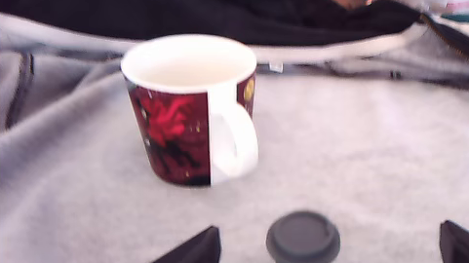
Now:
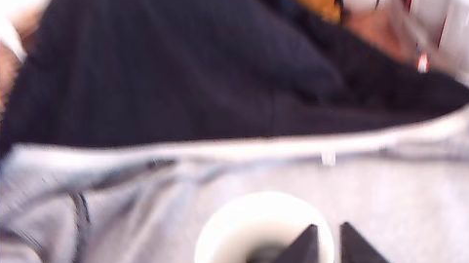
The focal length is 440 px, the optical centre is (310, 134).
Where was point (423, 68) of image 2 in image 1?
[367, 1]
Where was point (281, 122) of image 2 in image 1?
[232, 25]
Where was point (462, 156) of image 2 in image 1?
[401, 72]
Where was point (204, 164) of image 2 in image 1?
hidden
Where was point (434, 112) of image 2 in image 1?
[374, 30]
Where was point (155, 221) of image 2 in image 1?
[99, 87]
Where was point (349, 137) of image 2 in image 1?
[295, 47]
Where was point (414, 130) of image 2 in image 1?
[355, 42]
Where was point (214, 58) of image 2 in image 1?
out of view
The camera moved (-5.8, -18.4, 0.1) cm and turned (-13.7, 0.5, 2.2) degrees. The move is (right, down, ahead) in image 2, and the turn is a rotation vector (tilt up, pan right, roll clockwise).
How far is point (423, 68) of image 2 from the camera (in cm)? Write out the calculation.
Match in image 1: (367, 1)
Lens distortion: small
With the camera's turn undone = (367, 1) rotated by (13.7, -0.5, -2.2) degrees = (361, -127)
Disparity in y = -127 - 68 = -195 px
Pixels from centre = -127 - 134 = -261 px
Depth = (focal length * move down - pixels from centre * move ahead) / disparity = (440 * (-18.4) - (-261) * 0.1) / (-195) = (-8096 - (-26.1)) / (-195) = -8069.9 / (-195) = 41.4 cm
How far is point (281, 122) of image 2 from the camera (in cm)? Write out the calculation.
Match in image 1: (232, 25)
Lens distortion: small
With the camera's turn undone = (232, 25) rotated by (13.7, -0.5, -2.2) degrees = (214, -93)
Disparity in y = -93 - 122 = -215 px
Pixels from centre = -93 - 134 = -227 px
Depth = (focal length * move down - pixels from centre * move ahead) / disparity = (440 * (-18.4) - (-227) * 0.1) / (-215) = (-8096 - (-22.7)) / (-215) = -8073.3 / (-215) = 37.6 cm
